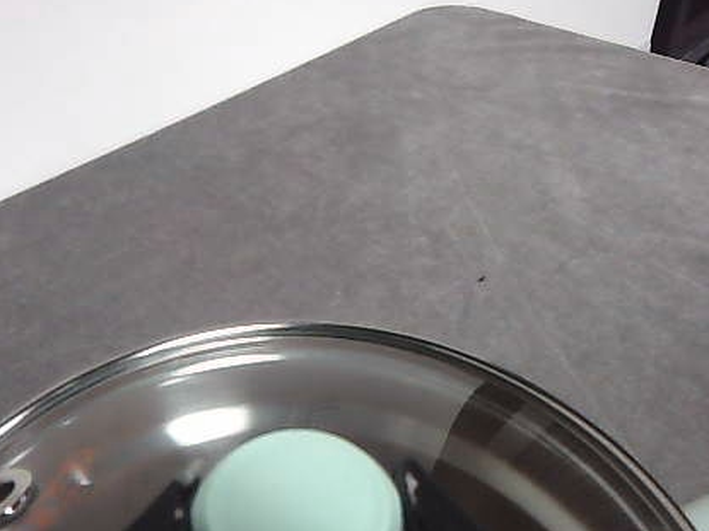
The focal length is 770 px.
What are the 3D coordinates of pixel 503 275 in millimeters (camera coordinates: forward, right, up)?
(459, 86, -6)

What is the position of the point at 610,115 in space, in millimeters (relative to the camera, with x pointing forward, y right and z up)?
(618, 195, 114)

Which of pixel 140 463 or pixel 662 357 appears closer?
pixel 140 463

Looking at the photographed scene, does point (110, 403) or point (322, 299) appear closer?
point (110, 403)

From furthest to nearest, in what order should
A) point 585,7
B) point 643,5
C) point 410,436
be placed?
point 643,5, point 585,7, point 410,436

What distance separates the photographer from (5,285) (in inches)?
17.46

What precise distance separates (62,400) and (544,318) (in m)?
0.309

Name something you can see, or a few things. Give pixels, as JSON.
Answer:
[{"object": "glass", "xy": [79, 526]}]

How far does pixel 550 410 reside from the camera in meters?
0.179

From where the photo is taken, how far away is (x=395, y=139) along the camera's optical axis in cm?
58.8

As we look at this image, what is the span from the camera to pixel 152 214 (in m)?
0.505

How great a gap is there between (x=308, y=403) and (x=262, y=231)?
314 millimetres

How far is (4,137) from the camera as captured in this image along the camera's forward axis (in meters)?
0.502

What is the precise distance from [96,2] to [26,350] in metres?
0.250

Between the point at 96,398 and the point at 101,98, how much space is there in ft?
1.384

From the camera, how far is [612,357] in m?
0.407

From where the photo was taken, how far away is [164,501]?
0.339 ft

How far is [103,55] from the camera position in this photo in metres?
0.537
